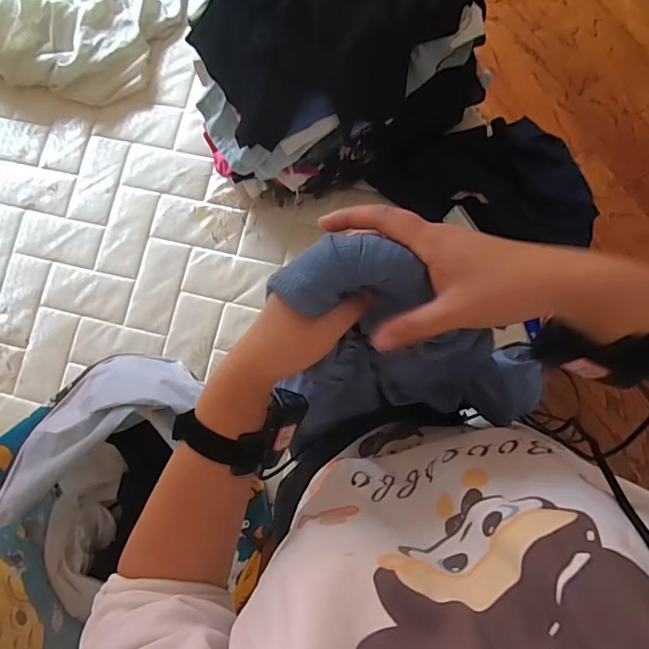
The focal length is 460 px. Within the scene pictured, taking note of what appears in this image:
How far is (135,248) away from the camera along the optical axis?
1018 millimetres

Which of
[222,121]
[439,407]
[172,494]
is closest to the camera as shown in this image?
[172,494]

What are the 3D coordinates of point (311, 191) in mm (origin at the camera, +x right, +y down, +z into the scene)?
(-32, -275, 974)

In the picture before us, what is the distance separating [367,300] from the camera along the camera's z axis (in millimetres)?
363

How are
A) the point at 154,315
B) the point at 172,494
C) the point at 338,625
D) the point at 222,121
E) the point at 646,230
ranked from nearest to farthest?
the point at 338,625 < the point at 172,494 < the point at 222,121 < the point at 154,315 < the point at 646,230

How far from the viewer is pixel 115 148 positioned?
1048 millimetres

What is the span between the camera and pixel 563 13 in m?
1.59

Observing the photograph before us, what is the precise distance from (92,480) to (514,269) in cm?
84.8

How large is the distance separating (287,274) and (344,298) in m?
0.05

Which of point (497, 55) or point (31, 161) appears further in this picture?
point (497, 55)

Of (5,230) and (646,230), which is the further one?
(646,230)

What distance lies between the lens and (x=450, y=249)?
0.999 feet

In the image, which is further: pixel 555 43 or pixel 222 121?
pixel 555 43

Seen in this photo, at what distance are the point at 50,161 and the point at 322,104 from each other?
27.89 inches

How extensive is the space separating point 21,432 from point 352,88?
0.74m

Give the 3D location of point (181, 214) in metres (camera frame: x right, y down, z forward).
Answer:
(-0.325, -0.245, 1.029)

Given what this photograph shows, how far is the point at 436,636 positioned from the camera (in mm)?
242

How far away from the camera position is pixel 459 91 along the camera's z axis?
37.80 inches

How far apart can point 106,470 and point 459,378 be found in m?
0.70

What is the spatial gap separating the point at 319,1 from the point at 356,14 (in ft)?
0.18

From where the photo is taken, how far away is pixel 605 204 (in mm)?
1498

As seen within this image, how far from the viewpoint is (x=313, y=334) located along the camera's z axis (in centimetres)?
33.2

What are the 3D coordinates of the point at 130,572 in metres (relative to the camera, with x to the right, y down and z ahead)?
(-0.152, 0.193, 0.344)
